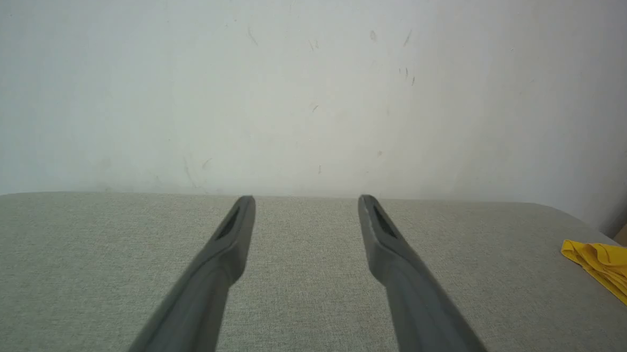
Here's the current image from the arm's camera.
The camera is separated from the point at (x=462, y=126) by 0.56 meters.
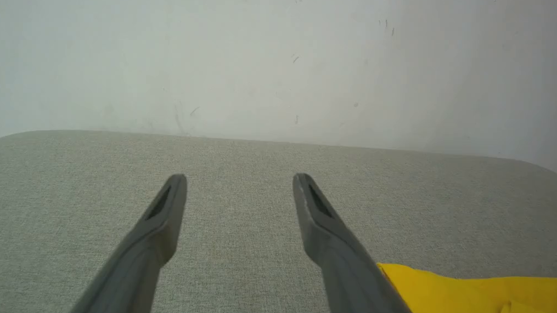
The camera is separated from the point at (x=38, y=63) by 0.48 meters.
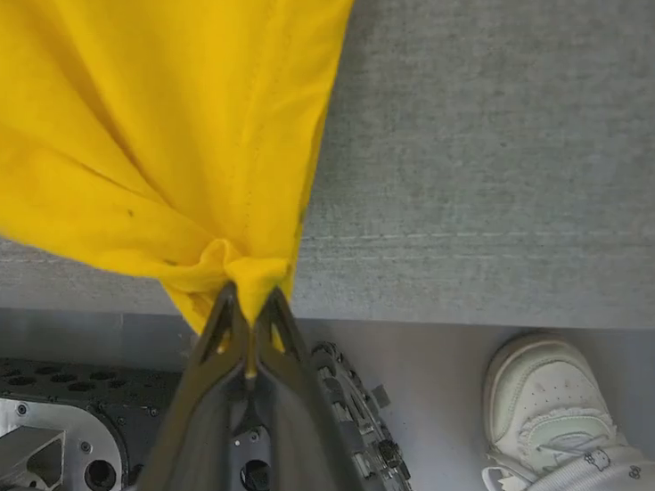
The camera is separated from the point at (x=550, y=101) by 0.11 meters.
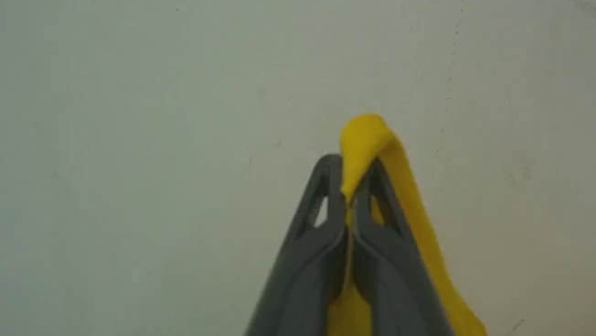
The camera is separated from the point at (x=319, y=254) by 0.08 meters.
